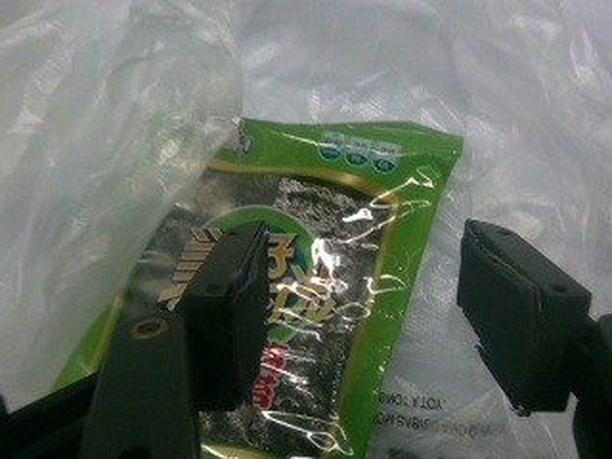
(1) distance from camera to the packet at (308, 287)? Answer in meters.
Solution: Roughly 0.137 m
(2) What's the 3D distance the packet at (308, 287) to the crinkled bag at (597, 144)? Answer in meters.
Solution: Roughly 0.108 m
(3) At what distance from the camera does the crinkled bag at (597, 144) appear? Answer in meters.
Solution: Roughly 0.133 m
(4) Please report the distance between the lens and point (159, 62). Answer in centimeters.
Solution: Roughly 13.5 cm
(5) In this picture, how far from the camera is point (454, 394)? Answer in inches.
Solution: Roughly 5.1 in
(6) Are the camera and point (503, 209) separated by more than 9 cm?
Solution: Yes
